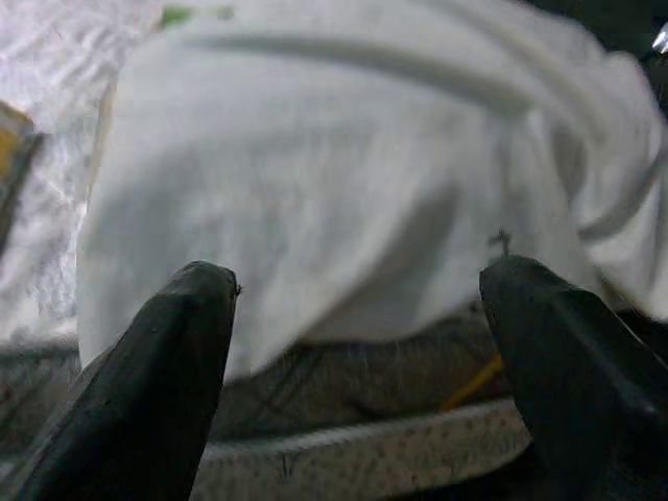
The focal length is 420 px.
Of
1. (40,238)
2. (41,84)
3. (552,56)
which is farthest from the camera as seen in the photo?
(41,84)

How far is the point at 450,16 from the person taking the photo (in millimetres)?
227

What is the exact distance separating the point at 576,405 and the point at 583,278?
190 mm

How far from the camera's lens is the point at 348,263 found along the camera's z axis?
0.633ft

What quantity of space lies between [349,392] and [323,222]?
4.66 inches

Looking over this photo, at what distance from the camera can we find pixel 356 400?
0.261 metres

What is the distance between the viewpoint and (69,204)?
0.312 meters

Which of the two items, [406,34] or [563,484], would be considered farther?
[406,34]

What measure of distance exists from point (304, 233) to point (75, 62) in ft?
1.634

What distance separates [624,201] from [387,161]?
124 millimetres

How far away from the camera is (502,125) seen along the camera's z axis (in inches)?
8.12

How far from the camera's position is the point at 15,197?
310mm

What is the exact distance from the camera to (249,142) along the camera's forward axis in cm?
19.6

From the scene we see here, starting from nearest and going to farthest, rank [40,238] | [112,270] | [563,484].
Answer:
[563,484] → [112,270] → [40,238]

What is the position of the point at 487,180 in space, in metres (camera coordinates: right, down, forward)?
(0.074, -0.032, 0.205)

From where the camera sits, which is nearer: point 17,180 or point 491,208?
point 491,208

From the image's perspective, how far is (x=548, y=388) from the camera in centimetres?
7.5

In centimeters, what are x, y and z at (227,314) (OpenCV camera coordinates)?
(-2.4, 1.5, 9.4)

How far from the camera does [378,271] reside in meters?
0.194

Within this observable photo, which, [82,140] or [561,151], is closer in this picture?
[561,151]

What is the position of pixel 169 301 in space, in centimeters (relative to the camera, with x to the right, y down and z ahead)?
(-2.9, 0.9, 7.3)

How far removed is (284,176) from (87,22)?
0.648 m

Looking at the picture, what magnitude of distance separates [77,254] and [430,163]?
0.168 m
